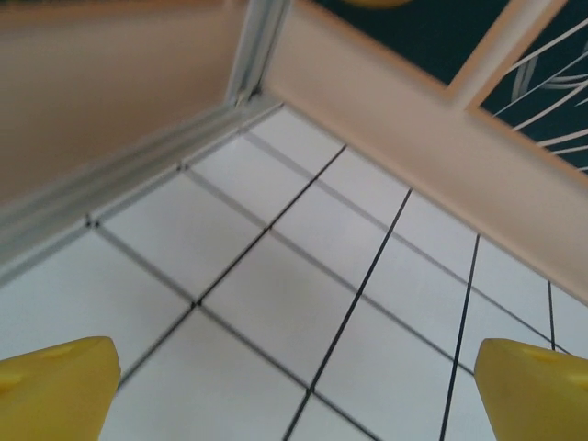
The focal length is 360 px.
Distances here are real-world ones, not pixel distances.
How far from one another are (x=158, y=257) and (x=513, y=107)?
15.64 inches

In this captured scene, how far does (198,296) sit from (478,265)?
31.3cm

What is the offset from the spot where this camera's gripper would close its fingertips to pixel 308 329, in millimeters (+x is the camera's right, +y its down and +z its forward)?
(11, 48, 185)

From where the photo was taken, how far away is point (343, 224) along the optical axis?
1.221ft

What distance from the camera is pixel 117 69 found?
1.011ft

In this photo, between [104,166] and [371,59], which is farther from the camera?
[371,59]

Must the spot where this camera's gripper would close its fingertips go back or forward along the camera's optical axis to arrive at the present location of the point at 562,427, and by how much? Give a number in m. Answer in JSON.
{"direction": "back", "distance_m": 0.028}

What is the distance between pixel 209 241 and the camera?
0.981 feet

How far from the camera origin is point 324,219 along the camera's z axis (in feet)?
1.206

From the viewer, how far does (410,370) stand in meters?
0.288

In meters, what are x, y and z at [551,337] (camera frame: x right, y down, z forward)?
(0.270, 0.120, 0.374)

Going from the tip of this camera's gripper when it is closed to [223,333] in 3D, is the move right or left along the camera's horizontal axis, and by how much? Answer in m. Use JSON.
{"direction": "left", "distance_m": 0.049}

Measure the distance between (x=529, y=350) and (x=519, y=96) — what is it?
40.0 centimetres

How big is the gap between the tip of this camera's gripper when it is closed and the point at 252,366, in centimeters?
16.6

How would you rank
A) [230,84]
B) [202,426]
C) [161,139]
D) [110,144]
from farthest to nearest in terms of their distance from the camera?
[230,84] > [161,139] > [110,144] > [202,426]

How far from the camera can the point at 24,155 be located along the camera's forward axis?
0.879ft

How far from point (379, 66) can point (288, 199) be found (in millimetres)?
213

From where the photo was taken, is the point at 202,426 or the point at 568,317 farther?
the point at 568,317

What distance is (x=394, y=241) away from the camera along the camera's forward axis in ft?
1.261

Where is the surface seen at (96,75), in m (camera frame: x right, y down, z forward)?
(-0.160, -0.119, 0.293)

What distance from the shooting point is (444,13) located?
384 millimetres

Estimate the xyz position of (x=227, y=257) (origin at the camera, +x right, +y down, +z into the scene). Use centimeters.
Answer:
(-5.3, 2.9, 29.5)

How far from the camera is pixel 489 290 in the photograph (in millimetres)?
387

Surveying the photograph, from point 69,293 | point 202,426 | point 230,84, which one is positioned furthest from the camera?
point 230,84

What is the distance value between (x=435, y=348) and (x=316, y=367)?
0.117 metres

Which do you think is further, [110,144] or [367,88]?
[367,88]

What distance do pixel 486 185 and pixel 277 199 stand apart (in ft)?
0.899
